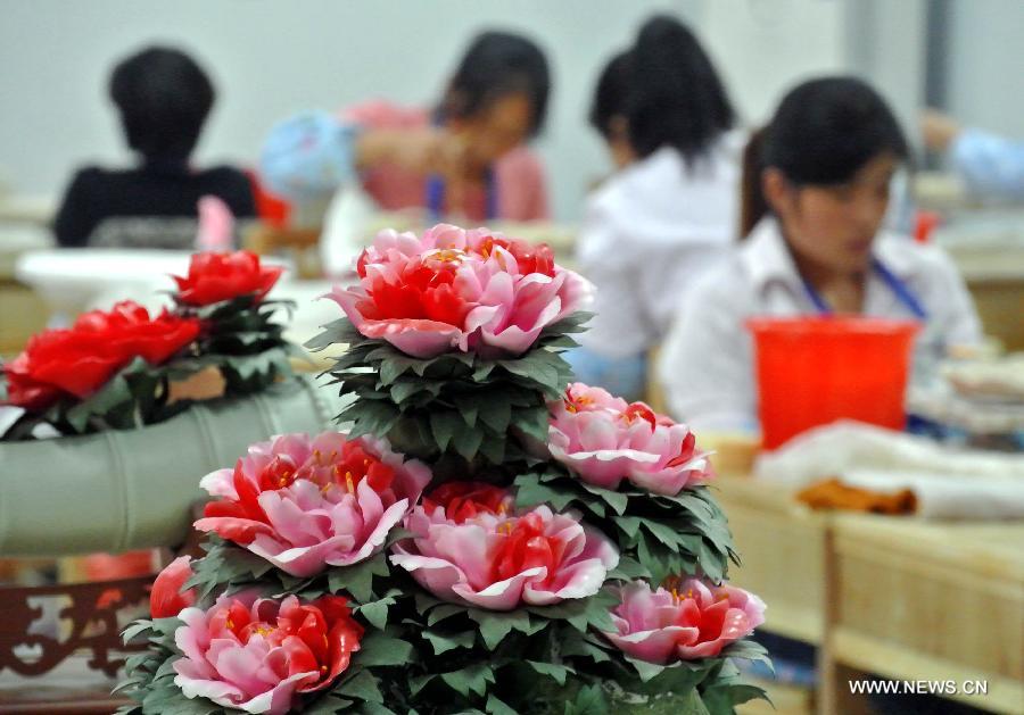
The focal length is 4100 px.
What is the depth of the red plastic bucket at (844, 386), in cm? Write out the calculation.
Opposite edges: (748, 327), (919, 327)
Actual span ≈ 18.8 cm
Span in the image = 919 - 748 = 171 px
Depth = focal length × actual span / span in the image = 4100 × 18.8 / 171 = 450.8 cm
